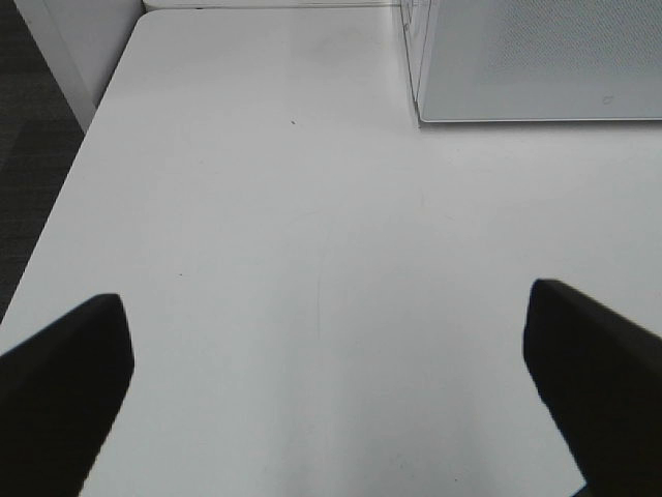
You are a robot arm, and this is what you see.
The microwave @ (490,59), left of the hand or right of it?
right

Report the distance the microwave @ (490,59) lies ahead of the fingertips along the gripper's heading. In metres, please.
0.374

